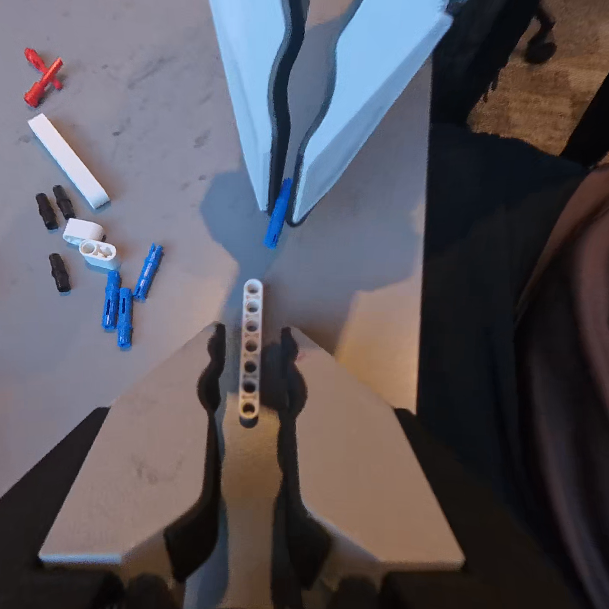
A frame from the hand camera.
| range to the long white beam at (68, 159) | 6.9 inches |
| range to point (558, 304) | 10.0 inches |
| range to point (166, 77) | 8.3 inches |
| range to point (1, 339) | 5.8 inches |
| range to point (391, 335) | 6.6 inches |
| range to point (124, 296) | 6.1 inches |
